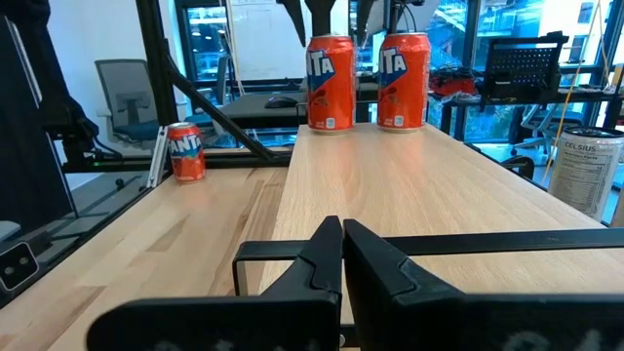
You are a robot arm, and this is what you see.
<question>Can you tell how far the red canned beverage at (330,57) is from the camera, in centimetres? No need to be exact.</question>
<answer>39cm</answer>
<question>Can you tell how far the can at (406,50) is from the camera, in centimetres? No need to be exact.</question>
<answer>38cm</answer>
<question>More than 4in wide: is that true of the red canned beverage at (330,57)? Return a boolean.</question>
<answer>false</answer>
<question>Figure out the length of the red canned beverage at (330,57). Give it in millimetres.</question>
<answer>120mm</answer>
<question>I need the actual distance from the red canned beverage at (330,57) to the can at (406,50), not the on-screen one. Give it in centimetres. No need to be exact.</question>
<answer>9cm</answer>
